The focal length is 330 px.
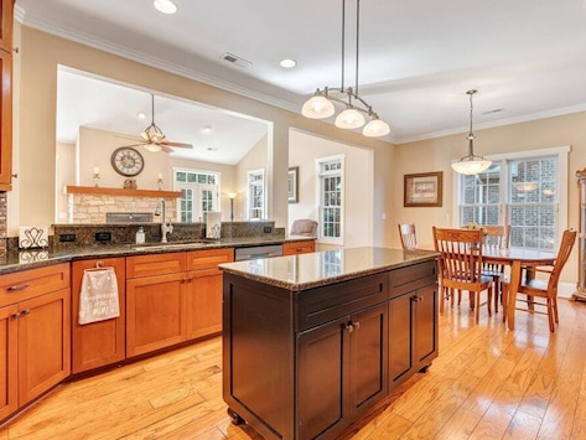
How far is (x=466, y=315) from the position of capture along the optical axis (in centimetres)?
363

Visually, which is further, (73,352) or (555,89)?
(555,89)

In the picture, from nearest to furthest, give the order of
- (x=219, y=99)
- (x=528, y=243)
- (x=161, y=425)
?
(x=161, y=425) < (x=219, y=99) < (x=528, y=243)

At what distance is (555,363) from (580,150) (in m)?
3.39

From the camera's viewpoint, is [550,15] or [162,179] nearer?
[550,15]

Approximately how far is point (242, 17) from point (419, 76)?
2.04 metres

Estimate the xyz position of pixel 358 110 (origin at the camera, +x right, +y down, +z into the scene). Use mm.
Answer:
(501, -827, 2453)

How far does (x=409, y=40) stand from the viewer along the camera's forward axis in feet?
9.33

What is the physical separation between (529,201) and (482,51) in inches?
114

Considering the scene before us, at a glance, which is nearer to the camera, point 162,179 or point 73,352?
point 73,352

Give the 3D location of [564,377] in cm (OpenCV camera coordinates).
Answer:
(195, 112, 228)

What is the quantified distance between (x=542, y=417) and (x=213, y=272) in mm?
2496

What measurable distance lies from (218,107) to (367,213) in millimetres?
3411

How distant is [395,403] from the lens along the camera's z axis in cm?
203

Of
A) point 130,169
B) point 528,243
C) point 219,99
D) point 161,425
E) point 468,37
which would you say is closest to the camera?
point 161,425

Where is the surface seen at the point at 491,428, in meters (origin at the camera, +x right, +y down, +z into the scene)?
(1.10, 1.15, 1.78)

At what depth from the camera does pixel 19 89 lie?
97.3 inches

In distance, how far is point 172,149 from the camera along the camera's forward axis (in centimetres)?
605

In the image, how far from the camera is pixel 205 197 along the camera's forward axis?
917 centimetres

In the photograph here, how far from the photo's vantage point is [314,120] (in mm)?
4660

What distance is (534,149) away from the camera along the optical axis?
4.72m

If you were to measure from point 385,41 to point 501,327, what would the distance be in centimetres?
299

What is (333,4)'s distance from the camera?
7.83ft
